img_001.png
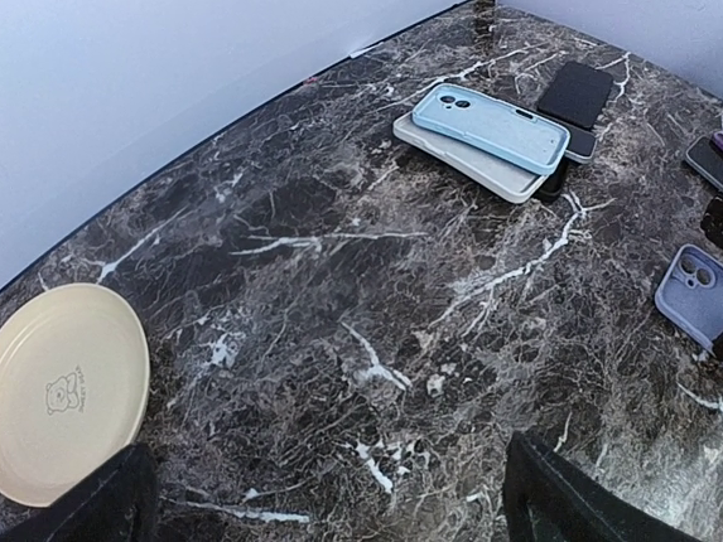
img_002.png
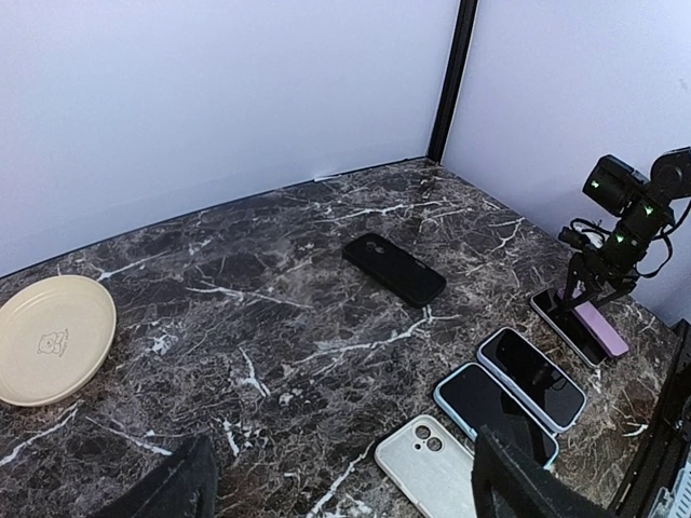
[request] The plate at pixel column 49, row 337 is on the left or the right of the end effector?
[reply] Left.
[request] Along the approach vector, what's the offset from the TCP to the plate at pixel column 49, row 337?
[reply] 0.223 meters.
